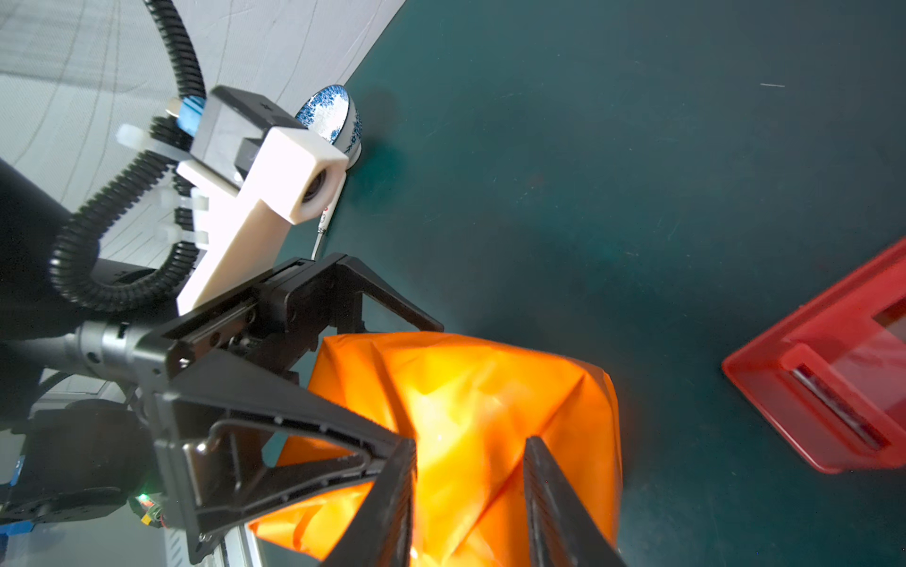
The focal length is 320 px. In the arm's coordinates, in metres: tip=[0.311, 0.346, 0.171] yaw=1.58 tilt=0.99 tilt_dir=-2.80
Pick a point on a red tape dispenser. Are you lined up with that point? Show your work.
Red tape dispenser: pixel (833, 383)
Where the gripper would land if it went straight down: (482, 452)
Error right in the picture ≈ 0.120 m
Error up in the picture ≈ 0.021 m
Picture right, in the arm's axes = (cos(yaw), sin(yaw)) = (cos(1.58), sin(1.58)) = (-0.009, 1.000)
Picture up, in the arm's axes = (-sin(yaw), cos(yaw)) = (-1.000, -0.009)
Move = error right * picture right + error up * picture up = 0.120 * (-0.009, 1.000) + 0.021 * (-1.000, -0.009) = (-0.022, 0.120) m
New position = tip + move = (0.311, 0.346) + (-0.022, 0.120) = (0.289, 0.466) m
Length of the move = sqrt((-0.022)^2 + 0.120^2) = 0.122 m
Lined up (within 0.02 m)? 0.122 >= 0.02, so no
